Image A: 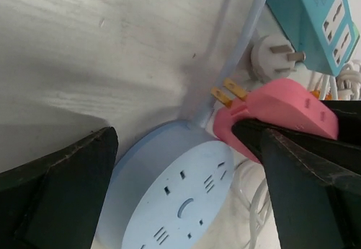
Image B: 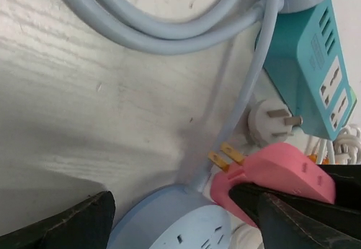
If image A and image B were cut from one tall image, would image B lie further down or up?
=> Up
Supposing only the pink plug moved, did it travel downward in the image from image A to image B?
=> Yes
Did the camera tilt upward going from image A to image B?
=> Yes
